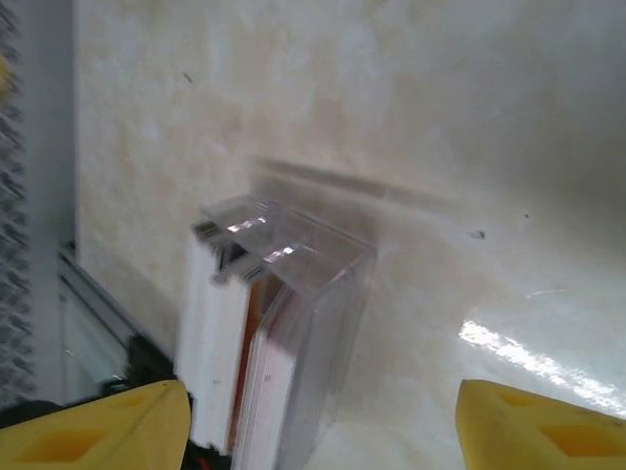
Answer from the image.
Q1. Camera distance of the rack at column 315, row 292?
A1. 14.3 cm.

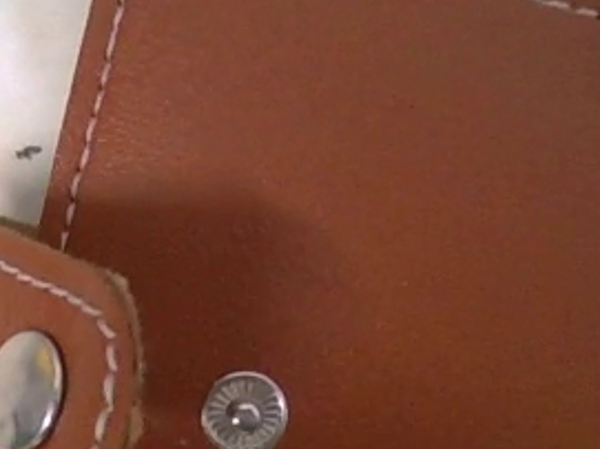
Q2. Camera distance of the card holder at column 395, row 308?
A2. 9.1 cm.

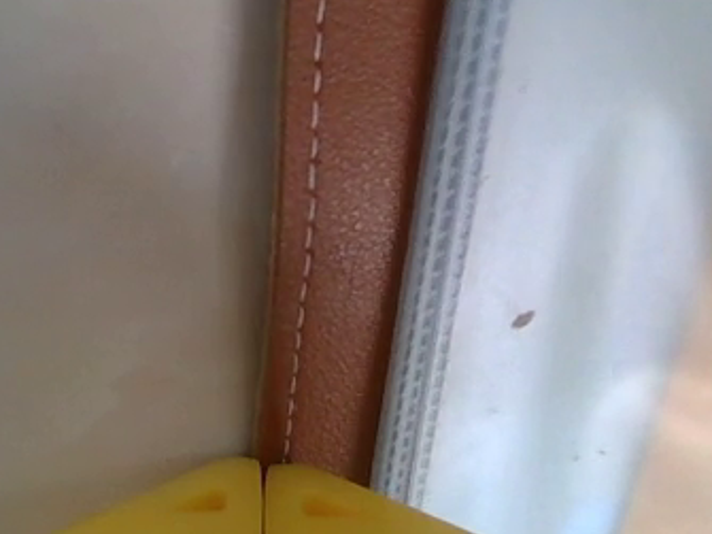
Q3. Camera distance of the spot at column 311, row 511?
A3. 8.0 cm.

